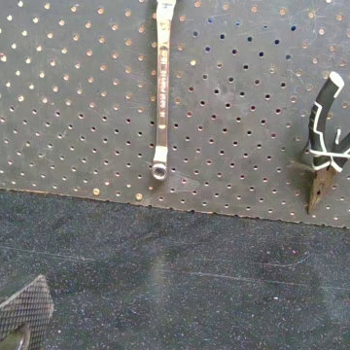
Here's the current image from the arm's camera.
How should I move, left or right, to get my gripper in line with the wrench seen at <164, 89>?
Left.
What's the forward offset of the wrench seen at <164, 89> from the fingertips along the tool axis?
24.8 centimeters.
